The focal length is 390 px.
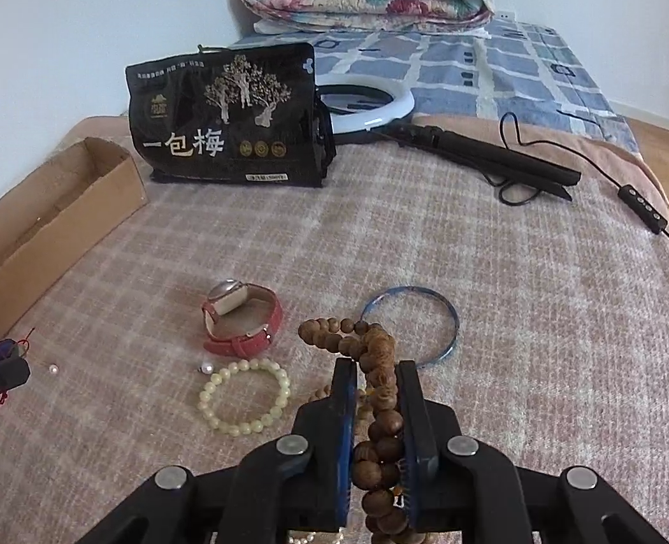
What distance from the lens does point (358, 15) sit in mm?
936

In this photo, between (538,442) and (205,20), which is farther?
(205,20)

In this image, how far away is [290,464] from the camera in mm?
70

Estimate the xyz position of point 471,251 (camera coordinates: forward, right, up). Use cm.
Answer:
(32.1, 11.7, 1.7)

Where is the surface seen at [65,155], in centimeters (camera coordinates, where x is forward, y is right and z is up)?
(43.7, -38.2, 16.0)

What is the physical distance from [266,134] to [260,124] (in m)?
0.013

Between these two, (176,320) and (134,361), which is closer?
(134,361)

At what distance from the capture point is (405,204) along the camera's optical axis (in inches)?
14.58

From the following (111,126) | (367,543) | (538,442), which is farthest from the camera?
(111,126)

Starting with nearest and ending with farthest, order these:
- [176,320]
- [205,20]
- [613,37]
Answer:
[176,320] < [205,20] < [613,37]

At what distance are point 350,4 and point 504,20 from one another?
2.114ft

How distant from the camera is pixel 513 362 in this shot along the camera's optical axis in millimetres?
241

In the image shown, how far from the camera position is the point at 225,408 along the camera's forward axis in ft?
0.800

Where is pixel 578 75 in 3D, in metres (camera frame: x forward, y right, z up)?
(0.703, 0.562, 0.465)

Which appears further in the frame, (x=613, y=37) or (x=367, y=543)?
(x=613, y=37)

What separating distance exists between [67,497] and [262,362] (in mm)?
186

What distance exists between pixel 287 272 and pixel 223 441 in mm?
148

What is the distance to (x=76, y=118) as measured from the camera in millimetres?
627

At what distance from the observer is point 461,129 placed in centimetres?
46.2

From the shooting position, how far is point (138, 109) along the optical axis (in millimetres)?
392

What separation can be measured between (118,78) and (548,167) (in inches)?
33.59

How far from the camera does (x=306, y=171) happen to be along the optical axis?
0.391 meters

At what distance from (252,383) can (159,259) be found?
0.170m
